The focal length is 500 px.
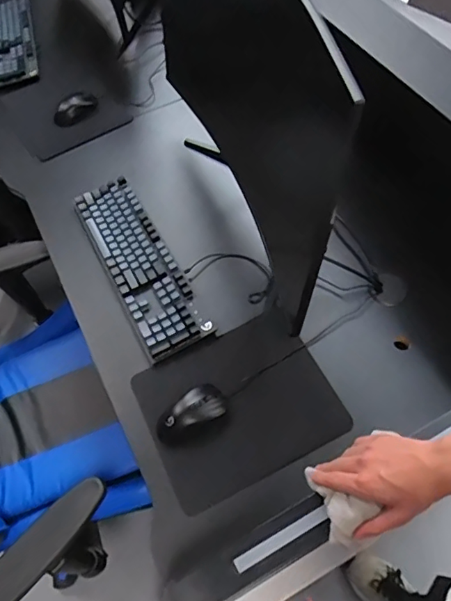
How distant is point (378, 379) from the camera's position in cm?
90.3

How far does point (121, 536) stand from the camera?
1.281 metres

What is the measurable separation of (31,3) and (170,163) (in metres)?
0.753

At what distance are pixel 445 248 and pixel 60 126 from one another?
0.885 metres

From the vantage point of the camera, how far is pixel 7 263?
41.10 inches

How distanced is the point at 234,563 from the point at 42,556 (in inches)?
13.89

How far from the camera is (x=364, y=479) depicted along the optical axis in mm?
548

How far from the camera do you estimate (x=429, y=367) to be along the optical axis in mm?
858

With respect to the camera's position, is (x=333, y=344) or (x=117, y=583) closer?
(x=333, y=344)

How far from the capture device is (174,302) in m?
0.899

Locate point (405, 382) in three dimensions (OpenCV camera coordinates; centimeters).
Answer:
(31.9, 14.5, 88.2)

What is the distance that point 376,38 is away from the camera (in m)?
0.830

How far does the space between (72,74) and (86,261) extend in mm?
572

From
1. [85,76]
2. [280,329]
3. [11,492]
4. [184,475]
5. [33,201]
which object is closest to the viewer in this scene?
[184,475]

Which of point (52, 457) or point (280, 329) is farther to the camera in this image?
point (52, 457)

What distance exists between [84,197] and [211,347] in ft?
1.423

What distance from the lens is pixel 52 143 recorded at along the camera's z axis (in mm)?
1144

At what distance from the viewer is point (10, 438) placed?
1013mm

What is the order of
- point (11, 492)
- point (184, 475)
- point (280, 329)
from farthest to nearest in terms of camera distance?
point (11, 492) > point (280, 329) > point (184, 475)

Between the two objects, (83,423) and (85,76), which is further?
(85,76)

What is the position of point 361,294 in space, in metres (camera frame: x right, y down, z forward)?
(0.249, -0.011, 0.909)

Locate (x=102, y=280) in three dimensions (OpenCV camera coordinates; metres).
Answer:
(-0.230, -0.037, 0.942)

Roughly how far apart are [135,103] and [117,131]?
0.119m
